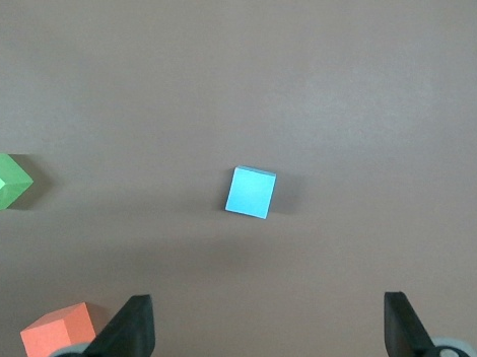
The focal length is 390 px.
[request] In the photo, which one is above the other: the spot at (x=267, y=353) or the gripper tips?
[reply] The gripper tips.
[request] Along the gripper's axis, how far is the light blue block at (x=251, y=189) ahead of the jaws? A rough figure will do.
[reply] 38 cm.
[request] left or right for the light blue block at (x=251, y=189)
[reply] Left.
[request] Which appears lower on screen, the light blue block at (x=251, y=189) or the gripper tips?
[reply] The gripper tips.
